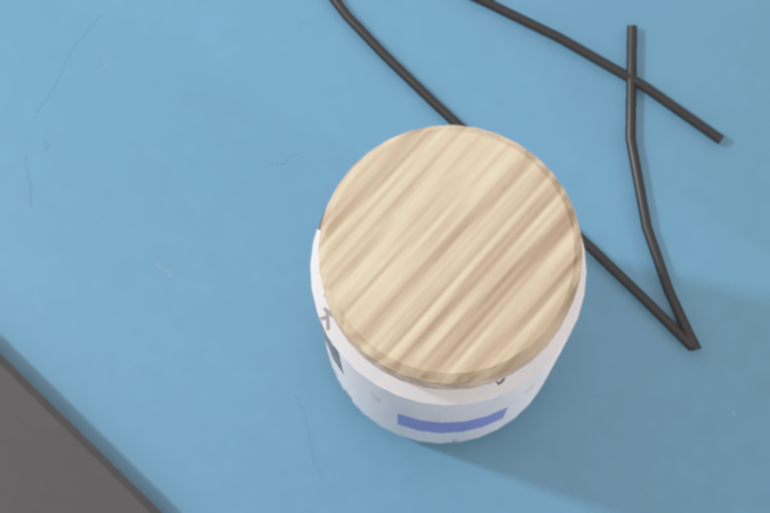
Question: Depth estimate for the jar seen at (447, 281), please.
Answer: 40.6 centimetres

Question: What distance is the spot at pixel (758, 115) from the camera at?
Answer: 52.7 centimetres

Question: Seen from the camera, which is farther off, the spot at pixel (419, 414) or the spot at pixel (678, 76)?
Answer: the spot at pixel (678, 76)

Question: What is the depth value of the spot at pixel (480, 150)?
Answer: 41.3 centimetres

Question: How far away does the spot at pixel (353, 222) sit from the point where this was shot?
Answer: 40.9 centimetres

